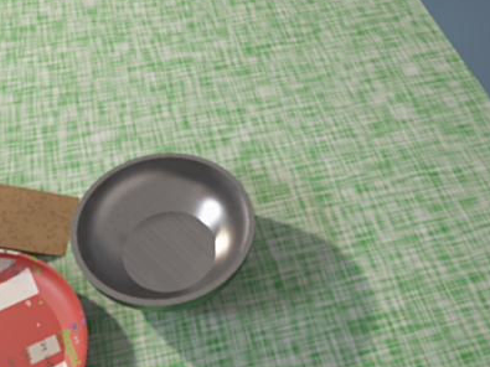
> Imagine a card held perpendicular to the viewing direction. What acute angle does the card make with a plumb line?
52°
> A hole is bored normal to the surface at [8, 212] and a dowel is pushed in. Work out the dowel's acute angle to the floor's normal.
15°
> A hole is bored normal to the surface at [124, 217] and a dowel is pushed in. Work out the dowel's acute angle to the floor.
51°
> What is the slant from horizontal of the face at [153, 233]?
0°
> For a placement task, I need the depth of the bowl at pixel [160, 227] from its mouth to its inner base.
0.034 m
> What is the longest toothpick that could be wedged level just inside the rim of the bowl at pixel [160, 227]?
0.106 m
